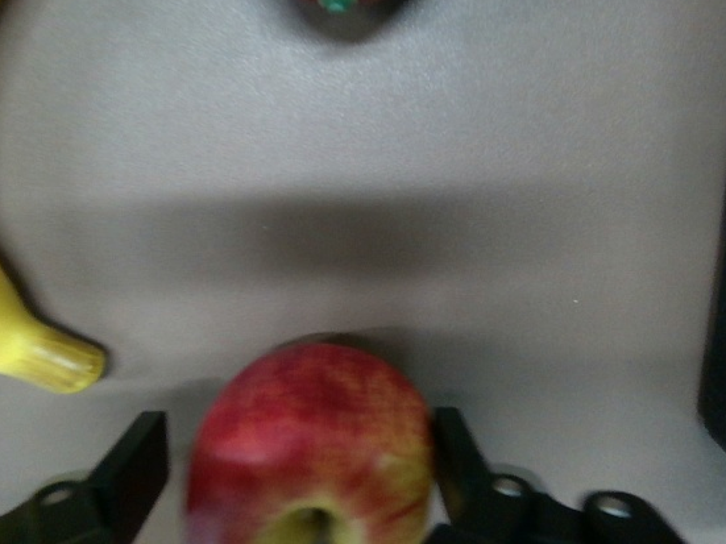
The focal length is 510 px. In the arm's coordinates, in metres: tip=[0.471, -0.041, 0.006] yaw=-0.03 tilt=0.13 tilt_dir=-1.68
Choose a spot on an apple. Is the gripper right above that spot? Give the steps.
Apple: at (308, 445)
Where the gripper would land: (301, 426)
Offset right in the picture ≈ 0.006 m
Offset up in the picture ≈ 0.023 m (as if seen from straight overhead; perspective puts the point's pixel below the landing spot)
Picture right, in the arm's axes = (cos(yaw), sin(yaw)) = (cos(-0.03), sin(-0.03)) = (1.000, -0.030)
Picture up, in the arm's axes = (-sin(yaw), cos(yaw)) = (0.030, 1.000)
Move = offset right × picture right + offset up × picture up = 0.006 × (1.000, -0.030) + 0.023 × (0.030, 1.000) = (0.007, 0.023) m
Target = tip + move = (0.471, -0.041) + (0.007, 0.023) = (0.478, -0.018) m
Distance to move = √(0.007² + 0.023²) = 0.024 m
Lined up (within 0.02 m)? 0.024 ≥ 0.02, so no
